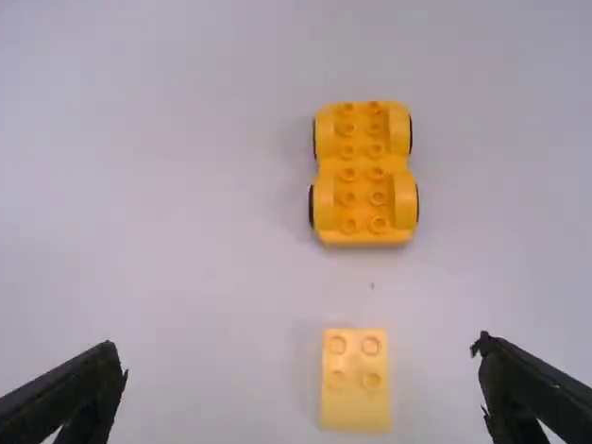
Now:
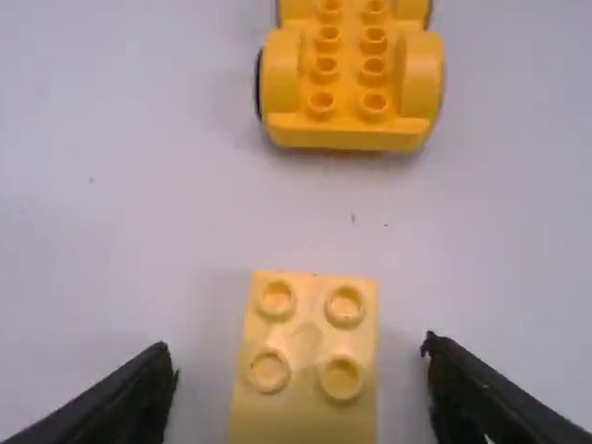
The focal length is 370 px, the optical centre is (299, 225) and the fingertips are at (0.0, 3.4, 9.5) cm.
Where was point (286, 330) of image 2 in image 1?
[343, 359]
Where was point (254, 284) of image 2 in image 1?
[325, 337]
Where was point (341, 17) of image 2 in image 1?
[355, 157]
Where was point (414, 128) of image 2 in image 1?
[403, 236]
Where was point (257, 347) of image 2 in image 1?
[330, 368]
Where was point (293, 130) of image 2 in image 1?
[334, 241]
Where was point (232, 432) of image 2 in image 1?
[324, 408]
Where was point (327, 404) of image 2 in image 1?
[366, 394]
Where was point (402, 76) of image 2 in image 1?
[394, 207]
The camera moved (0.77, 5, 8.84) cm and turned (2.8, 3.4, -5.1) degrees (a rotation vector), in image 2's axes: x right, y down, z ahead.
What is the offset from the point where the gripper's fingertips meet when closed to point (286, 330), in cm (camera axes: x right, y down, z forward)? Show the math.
In image 1: (343, 359)
Lens distortion: small
With the camera's turn undone = (343, 359) rotated by (-2.8, -3.4, 5.1) degrees = (308, 382)
Disparity in y = 382 − 330 = 52 px
Pixels from centre = 382 − 225 = 157 px
Depth = (focal length × move down − pixels from centre × move ahead) ÷ disparity = (370 × 5 − 157 × 8.84) ÷ 52 = (1850 − 1387.88) ÷ 52 = 462.12 ÷ 52 = 8.9 cm
Right of the camera = (x − centre x) × depth ÷ focal length = (286 − 299) × 8.9 ÷ 370 = -0.3 cm
Down from the camera = (y − centre y) × depth ÷ focal length = (330 − 225) × 8.9 ÷ 370 = 2.5 cm
From the fingertips = (right, down, depth) − fingertips = (-0.3, 2.5, 8.9) − (0.0, 3.4, 9.5) = (-0.3, -0.9, -0.6) cm
Between the fingers? maybe
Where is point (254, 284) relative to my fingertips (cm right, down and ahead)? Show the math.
In image 1: (325, 337)
Lens distortion: small
With the camera's turn undone = (325, 337) rotated by (-2.8, -3.4, 5.1) degrees = (292, 358)
Disparity in y = 358 − 284 = 74 px
Pixels from centre = 358 − 225 = 133 px
Depth = (focal length × move down − pixels from centre × move ahead) ÷ disparity = (370 × 5 − 133 × 8.84) ÷ 74 = (1850 − 1175.72) ÷ 74 = 674.28 ÷ 74 = 9.1 cm
Right of the camera = (x − centre x) × depth ÷ focal length = (254 − 299) × 9.1 ÷ 370 = -1.1 cm
Down from the camera = (y − centre y) × depth ÷ focal length = (284 − 225) × 9.1 ÷ 370 = 1.5 cm
From the fingertips = (right, down, depth) − fingertips = (-1.1, 1.5, 9.1) − (0.0, 3.4, 9.5) = (-1.1, -1.9, -0.4) cm
Between the fingers? no
